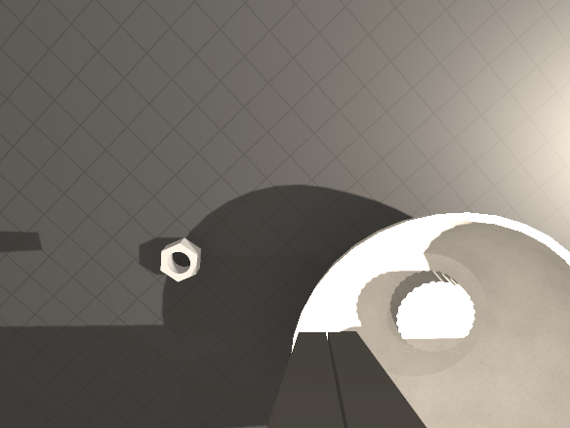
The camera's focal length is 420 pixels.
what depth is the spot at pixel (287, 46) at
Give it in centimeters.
approximately 17.1 cm

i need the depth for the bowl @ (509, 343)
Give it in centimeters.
approximately 19.0 cm

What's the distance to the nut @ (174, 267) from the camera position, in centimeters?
approximately 19.2 cm

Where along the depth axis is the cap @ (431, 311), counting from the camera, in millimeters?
approximately 182 mm

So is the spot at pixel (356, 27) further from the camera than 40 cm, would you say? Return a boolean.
false

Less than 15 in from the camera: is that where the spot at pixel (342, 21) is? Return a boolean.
true

